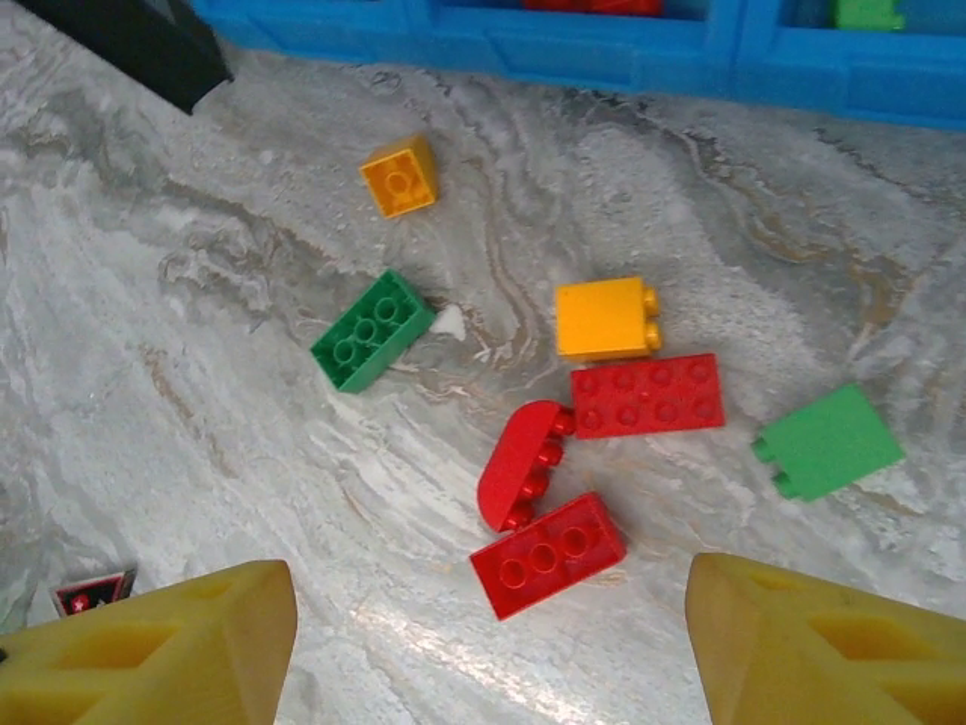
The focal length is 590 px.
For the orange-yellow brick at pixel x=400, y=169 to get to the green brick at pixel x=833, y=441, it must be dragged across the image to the right.
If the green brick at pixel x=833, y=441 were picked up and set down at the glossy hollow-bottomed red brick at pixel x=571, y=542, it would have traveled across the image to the left.
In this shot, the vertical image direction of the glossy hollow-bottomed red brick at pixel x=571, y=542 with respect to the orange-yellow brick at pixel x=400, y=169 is down.
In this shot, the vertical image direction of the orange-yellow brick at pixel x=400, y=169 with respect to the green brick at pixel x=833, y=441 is up.
